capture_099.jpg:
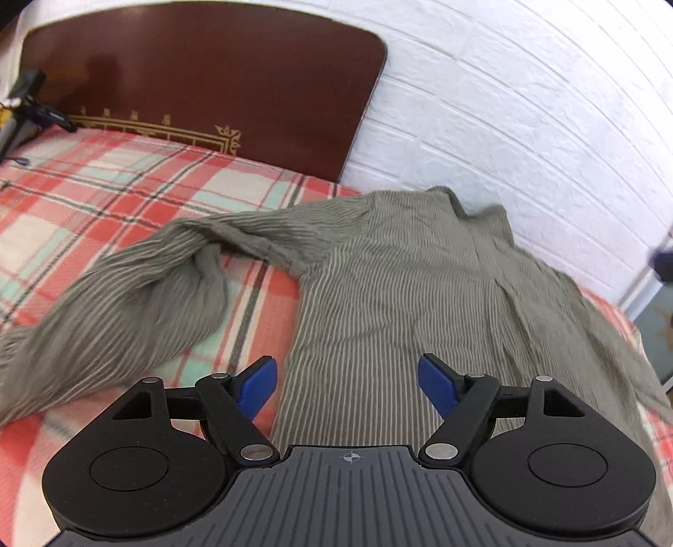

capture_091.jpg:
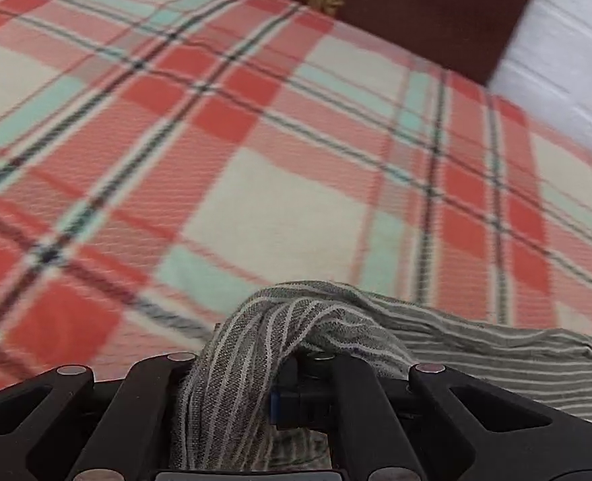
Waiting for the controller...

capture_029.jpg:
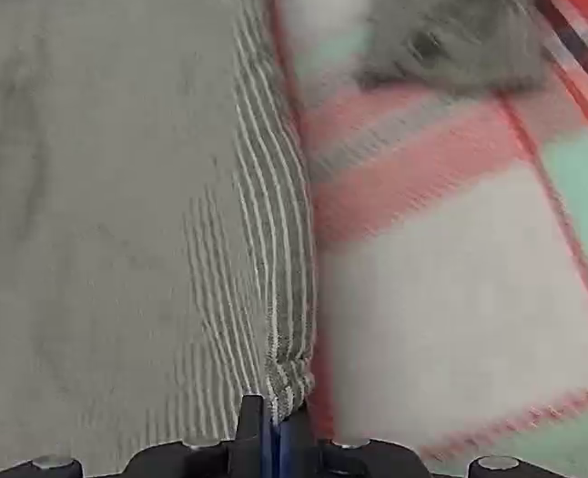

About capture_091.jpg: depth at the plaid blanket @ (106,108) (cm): 26.4
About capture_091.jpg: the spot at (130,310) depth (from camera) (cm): 18.4
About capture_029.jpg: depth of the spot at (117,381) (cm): 23.4
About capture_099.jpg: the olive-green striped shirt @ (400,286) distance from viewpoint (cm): 30.2
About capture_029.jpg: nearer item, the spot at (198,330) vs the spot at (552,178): spot at (552,178)
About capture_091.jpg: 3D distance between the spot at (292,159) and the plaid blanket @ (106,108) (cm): 11.1
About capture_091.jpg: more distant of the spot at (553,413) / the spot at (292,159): spot at (292,159)
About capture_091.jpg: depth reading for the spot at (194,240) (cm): 22.0
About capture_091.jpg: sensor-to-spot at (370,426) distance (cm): 7.8
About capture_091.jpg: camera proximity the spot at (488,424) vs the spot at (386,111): spot at (488,424)
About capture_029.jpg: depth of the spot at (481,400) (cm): 16.3
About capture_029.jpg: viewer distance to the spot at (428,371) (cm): 17.7
